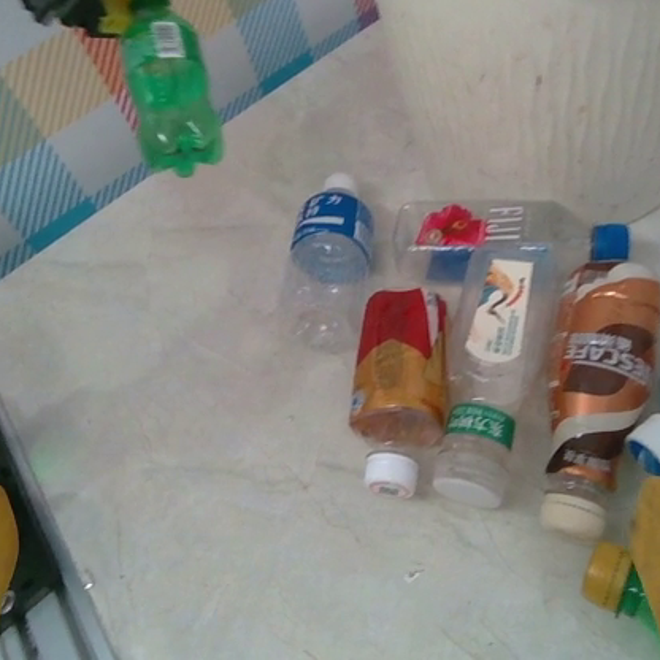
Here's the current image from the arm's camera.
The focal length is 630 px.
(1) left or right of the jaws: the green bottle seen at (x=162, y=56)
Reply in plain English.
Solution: The answer is left.
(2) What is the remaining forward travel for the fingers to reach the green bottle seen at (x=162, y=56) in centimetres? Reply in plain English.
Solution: 40.0 cm ahead.
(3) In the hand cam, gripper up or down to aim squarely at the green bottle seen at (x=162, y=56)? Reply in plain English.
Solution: The answer is up.
